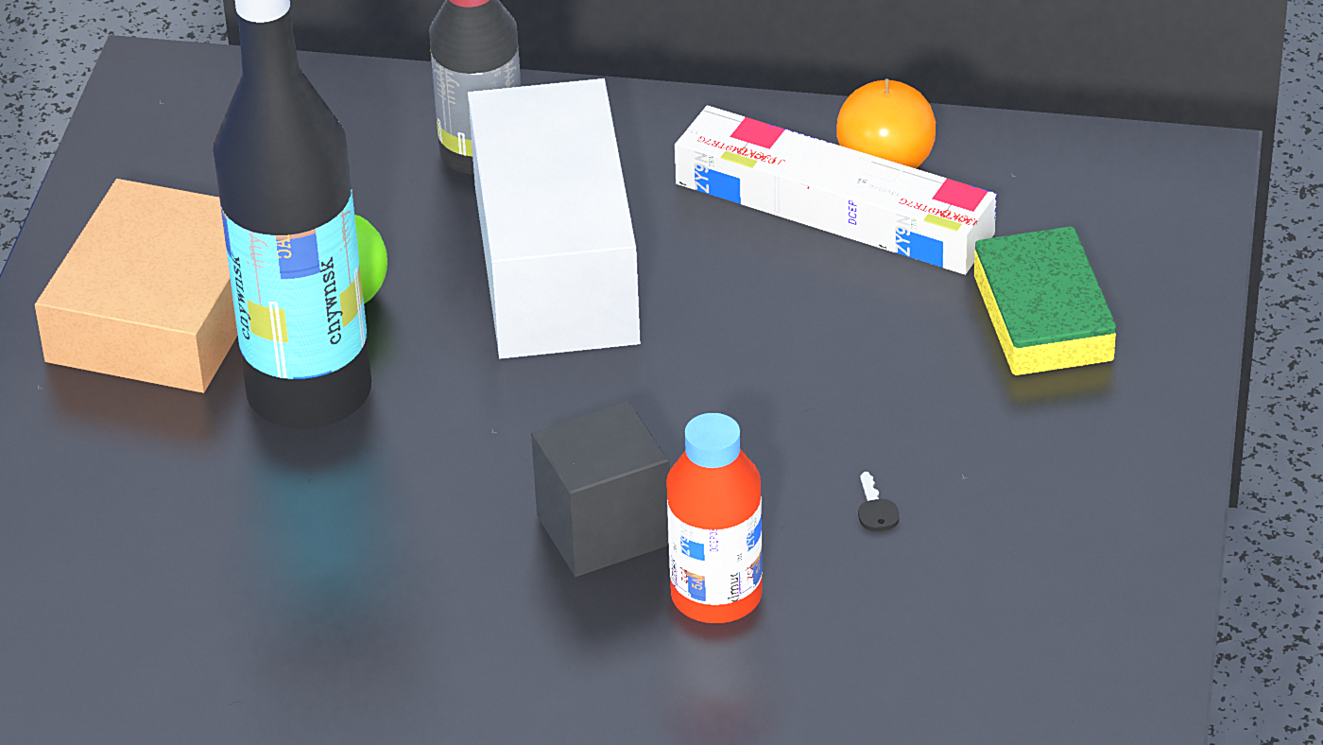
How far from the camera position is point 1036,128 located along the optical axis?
2502 mm

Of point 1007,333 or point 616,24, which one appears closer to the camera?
point 1007,333

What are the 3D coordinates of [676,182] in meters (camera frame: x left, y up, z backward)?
(-0.009, 0.120, -2.468)

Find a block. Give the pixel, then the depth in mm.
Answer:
(601, 488), 2173 mm

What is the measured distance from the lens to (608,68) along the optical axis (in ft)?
9.528

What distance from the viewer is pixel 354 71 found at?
2.566 m

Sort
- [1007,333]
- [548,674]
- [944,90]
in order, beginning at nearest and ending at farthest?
[548,674] → [1007,333] → [944,90]

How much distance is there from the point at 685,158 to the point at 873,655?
42.6cm

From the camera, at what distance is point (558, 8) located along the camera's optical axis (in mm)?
2875

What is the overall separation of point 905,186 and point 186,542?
1.656 feet

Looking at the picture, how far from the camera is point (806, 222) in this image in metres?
2.434

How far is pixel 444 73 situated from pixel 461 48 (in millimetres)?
25

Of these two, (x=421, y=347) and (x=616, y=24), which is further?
(x=616, y=24)

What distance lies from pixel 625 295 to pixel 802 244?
0.487ft

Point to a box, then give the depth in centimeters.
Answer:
(834, 188), 240.9 centimeters

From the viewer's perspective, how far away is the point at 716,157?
243.6 cm

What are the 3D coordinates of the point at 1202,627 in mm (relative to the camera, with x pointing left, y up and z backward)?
(-302, -142, -2167)

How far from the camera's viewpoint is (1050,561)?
7.248 feet

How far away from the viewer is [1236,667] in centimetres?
296.5
